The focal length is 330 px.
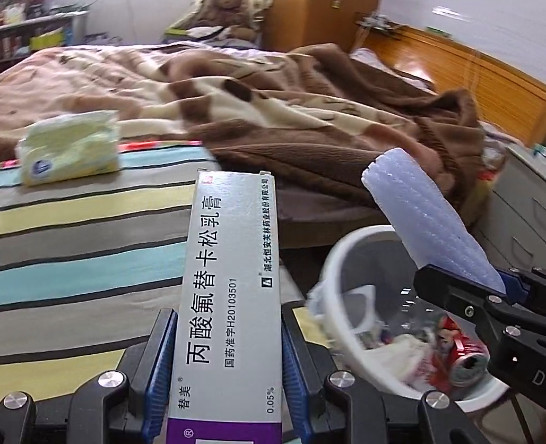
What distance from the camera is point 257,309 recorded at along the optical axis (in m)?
0.11

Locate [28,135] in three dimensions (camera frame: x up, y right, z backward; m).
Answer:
(0.117, -0.310, -0.323)

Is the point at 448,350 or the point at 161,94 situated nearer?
the point at 448,350

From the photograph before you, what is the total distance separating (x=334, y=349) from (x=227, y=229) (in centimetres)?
17.5

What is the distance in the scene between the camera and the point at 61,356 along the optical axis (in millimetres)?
185

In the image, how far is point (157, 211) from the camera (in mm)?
338

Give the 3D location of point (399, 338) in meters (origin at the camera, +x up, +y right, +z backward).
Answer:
(-0.122, 0.140, -0.317)

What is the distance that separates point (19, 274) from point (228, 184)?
0.23 metres

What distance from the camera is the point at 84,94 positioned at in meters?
0.73

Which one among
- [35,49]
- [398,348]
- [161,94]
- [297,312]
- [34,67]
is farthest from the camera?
[35,49]

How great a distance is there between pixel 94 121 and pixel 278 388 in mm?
401

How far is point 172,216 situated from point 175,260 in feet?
0.22

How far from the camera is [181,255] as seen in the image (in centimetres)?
29.3

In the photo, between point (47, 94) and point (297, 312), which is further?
point (47, 94)

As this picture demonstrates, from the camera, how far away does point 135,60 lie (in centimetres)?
104.9

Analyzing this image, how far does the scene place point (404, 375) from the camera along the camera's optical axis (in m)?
0.27

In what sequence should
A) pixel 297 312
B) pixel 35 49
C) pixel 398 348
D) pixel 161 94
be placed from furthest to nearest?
pixel 35 49 > pixel 161 94 > pixel 398 348 > pixel 297 312

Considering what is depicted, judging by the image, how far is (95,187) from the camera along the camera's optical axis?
0.35 meters

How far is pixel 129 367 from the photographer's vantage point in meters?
0.08

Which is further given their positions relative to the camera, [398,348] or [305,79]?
[305,79]

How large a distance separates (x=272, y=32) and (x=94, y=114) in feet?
7.67

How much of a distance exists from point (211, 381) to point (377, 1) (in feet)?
8.01

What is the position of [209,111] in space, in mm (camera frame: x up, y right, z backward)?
(242, -134, -677)
